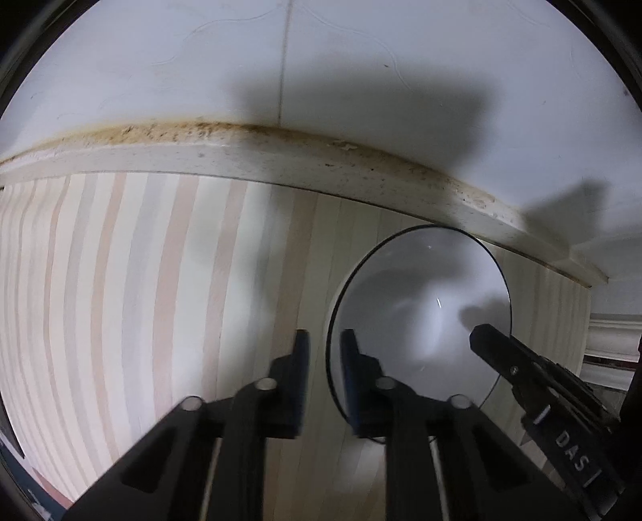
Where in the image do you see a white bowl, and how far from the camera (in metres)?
(421, 316), 0.154 metres

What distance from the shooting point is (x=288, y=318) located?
173 millimetres

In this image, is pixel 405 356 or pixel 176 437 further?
pixel 405 356

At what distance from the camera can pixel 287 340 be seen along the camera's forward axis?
0.562 feet

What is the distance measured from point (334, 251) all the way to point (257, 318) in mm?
75

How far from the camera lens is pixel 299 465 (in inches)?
6.47

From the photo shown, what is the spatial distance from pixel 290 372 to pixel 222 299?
0.335 ft

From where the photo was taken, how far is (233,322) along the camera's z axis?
16.4 cm

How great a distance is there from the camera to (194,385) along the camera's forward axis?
15.3cm

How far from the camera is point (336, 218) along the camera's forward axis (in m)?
0.18

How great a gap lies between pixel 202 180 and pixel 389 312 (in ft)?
0.55

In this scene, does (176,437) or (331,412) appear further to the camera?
(331,412)

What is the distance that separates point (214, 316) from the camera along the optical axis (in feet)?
0.53

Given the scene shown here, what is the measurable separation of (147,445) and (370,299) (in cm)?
13.7

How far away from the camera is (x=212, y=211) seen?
16.7cm

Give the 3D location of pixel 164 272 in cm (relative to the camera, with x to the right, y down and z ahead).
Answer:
(-11.7, 0.1, 15.6)

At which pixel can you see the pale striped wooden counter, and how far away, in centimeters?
[120,301], 14.5 centimeters

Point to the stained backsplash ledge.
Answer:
[240,154]

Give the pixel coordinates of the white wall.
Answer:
[160,60]

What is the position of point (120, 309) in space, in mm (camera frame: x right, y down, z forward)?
(-160, 29, 144)
